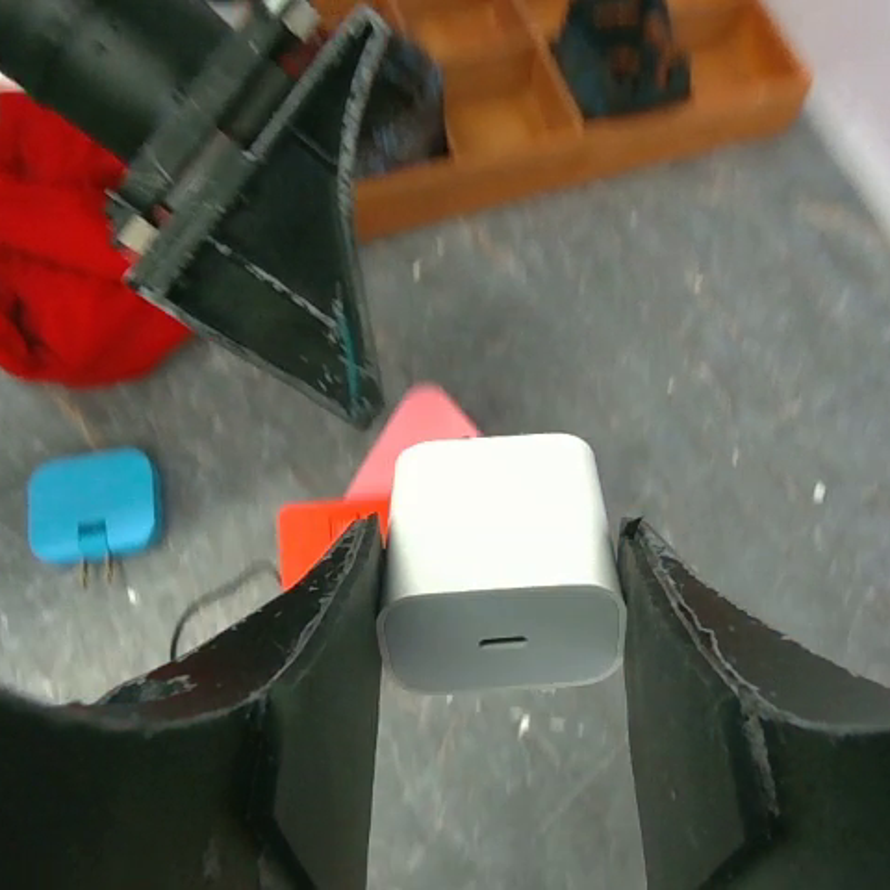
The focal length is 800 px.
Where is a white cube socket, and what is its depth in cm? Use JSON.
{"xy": [501, 610], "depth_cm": 13.0}
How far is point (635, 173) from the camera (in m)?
0.56
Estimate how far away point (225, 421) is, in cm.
47.1
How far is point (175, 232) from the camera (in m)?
0.21
